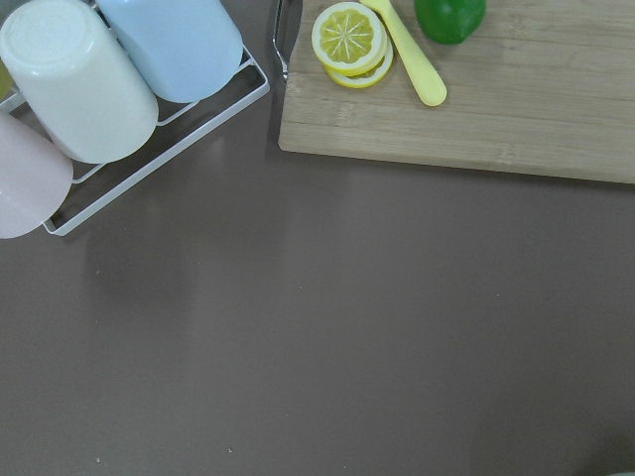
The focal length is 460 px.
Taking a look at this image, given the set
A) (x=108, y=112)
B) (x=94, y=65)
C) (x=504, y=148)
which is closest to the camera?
(x=94, y=65)

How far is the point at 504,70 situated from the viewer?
383 mm

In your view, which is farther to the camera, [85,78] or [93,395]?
[93,395]

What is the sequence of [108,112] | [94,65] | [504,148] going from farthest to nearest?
[504,148], [108,112], [94,65]

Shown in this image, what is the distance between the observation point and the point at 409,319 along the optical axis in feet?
1.235

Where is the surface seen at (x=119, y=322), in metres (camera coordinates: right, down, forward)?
(-0.169, 0.070, 0.394)

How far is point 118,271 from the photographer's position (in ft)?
1.311

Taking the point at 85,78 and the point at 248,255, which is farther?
the point at 248,255

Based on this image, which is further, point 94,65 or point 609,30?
point 609,30

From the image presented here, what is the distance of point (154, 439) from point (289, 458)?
112 millimetres

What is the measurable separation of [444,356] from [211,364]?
190mm

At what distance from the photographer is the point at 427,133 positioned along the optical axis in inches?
15.00

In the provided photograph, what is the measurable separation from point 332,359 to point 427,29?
27.9 cm

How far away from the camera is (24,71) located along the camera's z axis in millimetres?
253

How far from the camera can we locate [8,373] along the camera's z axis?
0.395m

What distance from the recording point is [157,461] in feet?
1.235

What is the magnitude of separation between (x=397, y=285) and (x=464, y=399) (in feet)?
0.340

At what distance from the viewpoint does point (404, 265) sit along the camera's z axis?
15.05 inches

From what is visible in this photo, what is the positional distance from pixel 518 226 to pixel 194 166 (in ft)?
0.918

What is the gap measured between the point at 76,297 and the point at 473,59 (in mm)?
394

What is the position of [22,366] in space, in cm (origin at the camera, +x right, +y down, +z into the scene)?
(-25.4, 10.8, 39.5)

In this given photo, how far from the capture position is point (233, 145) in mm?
407

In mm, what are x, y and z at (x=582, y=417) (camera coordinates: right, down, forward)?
(206, 138, 357)
